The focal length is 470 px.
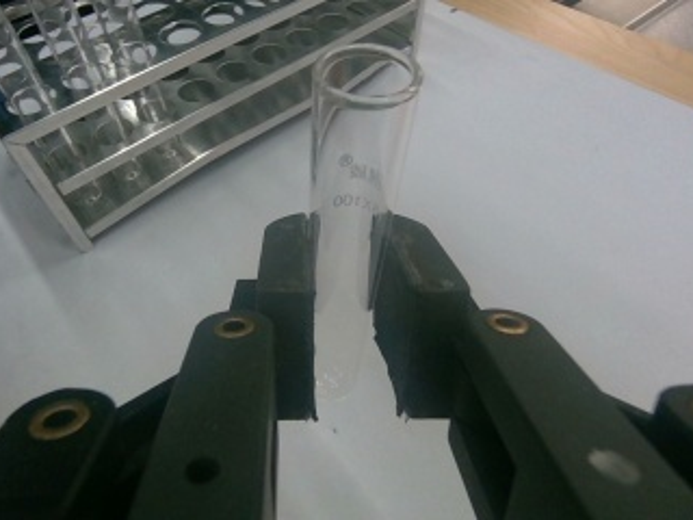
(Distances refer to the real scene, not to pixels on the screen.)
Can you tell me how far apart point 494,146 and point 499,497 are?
0.237 m

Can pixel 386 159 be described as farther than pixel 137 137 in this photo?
No

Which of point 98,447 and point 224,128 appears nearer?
point 98,447

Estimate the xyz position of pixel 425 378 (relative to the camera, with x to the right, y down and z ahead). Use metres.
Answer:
(0.014, 0.020, 0.083)

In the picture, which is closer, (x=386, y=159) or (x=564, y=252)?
(x=386, y=159)

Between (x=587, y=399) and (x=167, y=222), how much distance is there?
0.217 metres

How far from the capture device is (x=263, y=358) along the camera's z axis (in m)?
0.065

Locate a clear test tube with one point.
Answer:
(360,196)

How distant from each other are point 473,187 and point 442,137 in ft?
0.137

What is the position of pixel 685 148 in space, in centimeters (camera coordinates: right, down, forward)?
(18.6, -6.2, 27.3)

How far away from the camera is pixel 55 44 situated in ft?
0.587

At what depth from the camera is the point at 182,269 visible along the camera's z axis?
21.9 cm

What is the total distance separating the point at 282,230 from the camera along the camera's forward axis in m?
0.095

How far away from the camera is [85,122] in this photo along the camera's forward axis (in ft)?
0.649

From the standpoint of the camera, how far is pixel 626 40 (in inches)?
14.90

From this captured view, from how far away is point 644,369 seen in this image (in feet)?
0.642

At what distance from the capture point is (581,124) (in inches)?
11.21

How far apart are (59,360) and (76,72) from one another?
12.2 cm
